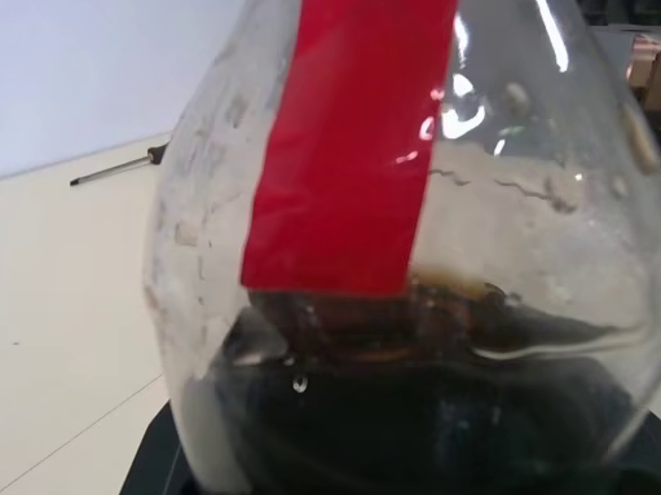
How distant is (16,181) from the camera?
0.56 metres

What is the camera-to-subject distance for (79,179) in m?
0.56

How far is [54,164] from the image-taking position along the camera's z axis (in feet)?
2.04

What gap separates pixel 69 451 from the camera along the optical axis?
0.747ft

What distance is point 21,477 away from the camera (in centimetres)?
21.5

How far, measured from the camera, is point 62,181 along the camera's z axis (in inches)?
21.99

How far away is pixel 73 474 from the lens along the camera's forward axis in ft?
0.71
